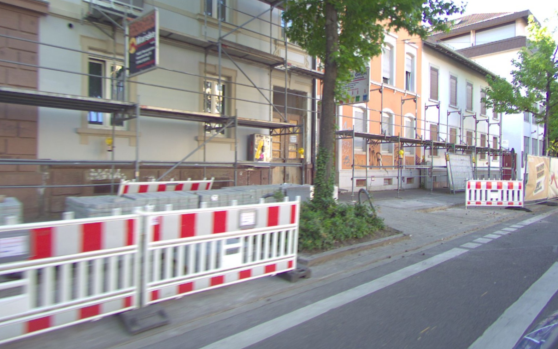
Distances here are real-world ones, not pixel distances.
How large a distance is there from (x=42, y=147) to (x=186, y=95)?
12.7 feet

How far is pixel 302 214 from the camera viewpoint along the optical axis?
21.9 ft

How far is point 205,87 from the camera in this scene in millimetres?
10584

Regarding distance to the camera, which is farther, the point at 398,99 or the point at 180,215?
the point at 398,99

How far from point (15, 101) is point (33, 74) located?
0.85 m

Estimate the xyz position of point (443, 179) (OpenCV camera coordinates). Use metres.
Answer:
(9.84, 0.29, 21.91)

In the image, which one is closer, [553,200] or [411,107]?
[553,200]

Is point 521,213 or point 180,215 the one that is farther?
point 521,213

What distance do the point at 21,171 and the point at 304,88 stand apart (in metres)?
9.38

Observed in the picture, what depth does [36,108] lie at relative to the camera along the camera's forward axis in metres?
7.30

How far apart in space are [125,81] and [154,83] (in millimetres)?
678

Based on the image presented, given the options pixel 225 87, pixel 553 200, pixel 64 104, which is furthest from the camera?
pixel 553 200

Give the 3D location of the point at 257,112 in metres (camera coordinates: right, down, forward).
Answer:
(-0.74, -2.00, 11.66)

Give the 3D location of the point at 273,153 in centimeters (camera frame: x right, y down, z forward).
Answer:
(-22, -73, 1272)

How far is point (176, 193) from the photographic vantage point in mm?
6628

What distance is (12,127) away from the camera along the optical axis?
6985 mm

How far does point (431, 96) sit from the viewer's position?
20643mm

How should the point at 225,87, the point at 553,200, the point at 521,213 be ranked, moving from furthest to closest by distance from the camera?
the point at 553,200, the point at 521,213, the point at 225,87

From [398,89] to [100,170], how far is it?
15067 millimetres

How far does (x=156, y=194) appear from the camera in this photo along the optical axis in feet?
20.6

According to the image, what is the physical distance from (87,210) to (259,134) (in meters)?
6.88

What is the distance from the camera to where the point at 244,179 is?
11.4 metres

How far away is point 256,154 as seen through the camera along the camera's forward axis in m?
11.2
